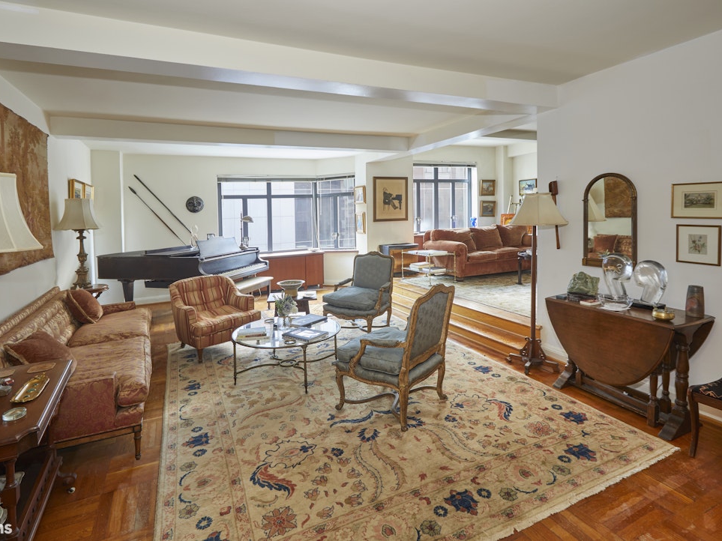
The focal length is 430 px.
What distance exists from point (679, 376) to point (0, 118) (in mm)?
4880

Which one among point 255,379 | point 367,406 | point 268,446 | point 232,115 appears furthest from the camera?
point 232,115

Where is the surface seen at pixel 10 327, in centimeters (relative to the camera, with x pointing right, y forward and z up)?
(-231, 283, -37)

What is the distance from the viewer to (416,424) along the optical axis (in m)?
2.90

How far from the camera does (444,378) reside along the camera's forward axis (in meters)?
3.61

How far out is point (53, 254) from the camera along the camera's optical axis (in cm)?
422

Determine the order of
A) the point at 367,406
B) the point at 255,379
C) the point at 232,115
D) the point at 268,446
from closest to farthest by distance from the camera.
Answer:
the point at 268,446
the point at 367,406
the point at 255,379
the point at 232,115

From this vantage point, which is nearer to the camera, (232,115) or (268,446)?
(268,446)

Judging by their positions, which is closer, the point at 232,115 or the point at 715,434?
the point at 715,434

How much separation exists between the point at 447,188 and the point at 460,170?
0.52 meters

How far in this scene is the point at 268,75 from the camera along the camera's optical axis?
2732 mm

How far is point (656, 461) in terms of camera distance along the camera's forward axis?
2430 millimetres

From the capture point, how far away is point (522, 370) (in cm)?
386

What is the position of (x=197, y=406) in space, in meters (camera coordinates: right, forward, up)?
(-1.25, 3.29, -1.04)

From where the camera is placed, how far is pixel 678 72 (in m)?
2.93

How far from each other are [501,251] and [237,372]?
555 cm

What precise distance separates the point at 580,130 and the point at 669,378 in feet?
6.77

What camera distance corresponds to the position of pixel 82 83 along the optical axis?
3.40 m

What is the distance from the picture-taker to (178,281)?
4629mm

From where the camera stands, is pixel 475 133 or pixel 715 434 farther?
pixel 475 133

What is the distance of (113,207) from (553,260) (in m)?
6.12

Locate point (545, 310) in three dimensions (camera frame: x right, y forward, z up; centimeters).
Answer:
(179, 416, -39)

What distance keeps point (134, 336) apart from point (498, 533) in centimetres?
323
